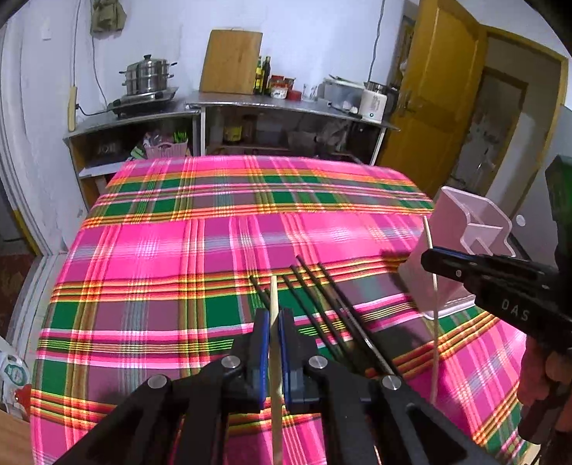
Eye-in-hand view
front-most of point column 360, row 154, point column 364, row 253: point column 364, row 253
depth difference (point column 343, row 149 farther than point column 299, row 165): 43in
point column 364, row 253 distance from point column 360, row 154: 57in
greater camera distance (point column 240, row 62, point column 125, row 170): point column 240, row 62
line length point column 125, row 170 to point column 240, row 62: 46in
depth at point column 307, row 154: 57in
